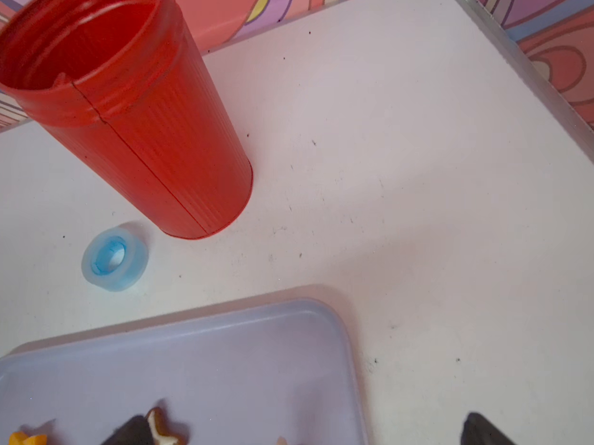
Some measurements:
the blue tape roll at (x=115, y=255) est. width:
5.7 centimetres
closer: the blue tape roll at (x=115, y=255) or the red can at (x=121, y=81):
The red can
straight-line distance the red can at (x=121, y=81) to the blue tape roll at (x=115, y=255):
17.7 centimetres
